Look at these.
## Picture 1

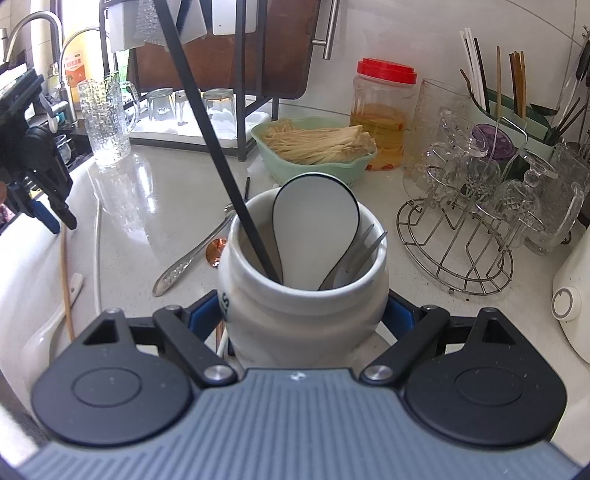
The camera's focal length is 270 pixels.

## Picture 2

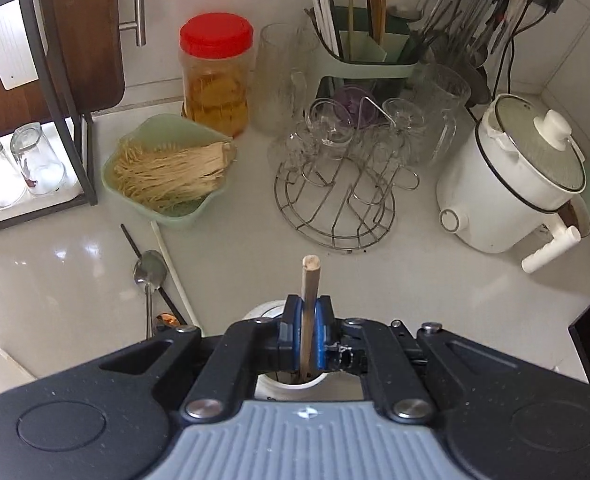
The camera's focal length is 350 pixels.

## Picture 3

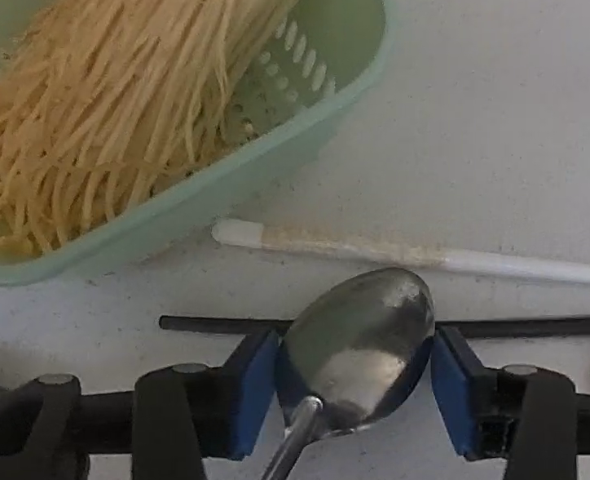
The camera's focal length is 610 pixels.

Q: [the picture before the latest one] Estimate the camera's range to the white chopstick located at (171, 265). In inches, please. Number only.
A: 15.1
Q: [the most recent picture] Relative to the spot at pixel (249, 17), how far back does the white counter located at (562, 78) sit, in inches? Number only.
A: 2.2
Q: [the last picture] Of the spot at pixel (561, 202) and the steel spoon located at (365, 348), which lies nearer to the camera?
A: steel spoon located at (365, 348)
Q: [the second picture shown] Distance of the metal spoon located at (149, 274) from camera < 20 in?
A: yes
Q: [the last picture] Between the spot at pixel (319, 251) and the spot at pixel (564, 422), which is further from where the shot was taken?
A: spot at pixel (319, 251)
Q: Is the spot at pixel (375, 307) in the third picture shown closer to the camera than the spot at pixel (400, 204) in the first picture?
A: yes
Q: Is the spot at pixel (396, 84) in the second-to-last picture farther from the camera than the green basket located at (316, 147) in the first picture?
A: yes
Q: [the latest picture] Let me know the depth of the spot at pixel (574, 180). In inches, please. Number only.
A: 7.5
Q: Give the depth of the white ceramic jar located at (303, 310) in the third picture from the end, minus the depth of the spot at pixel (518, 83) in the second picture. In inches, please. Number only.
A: -25.6
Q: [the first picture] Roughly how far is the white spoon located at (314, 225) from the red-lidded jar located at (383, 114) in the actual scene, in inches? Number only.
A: 12.5
